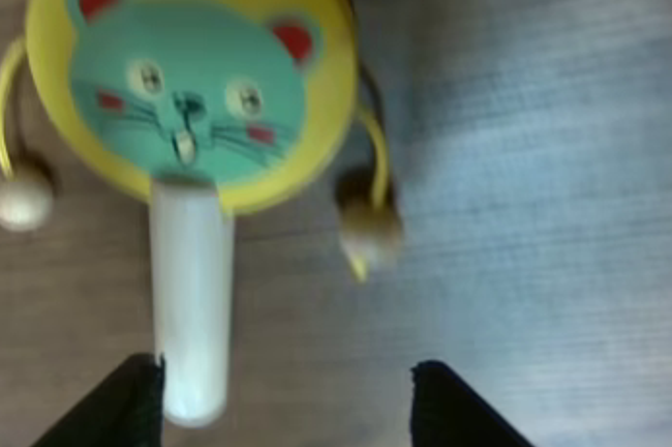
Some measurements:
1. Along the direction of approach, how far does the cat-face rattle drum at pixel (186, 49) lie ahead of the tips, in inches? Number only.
0.8
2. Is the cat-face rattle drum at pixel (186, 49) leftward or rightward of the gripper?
left
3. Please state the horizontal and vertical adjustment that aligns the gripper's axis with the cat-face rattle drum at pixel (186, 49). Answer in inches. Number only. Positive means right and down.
[-0.6, -1.8]
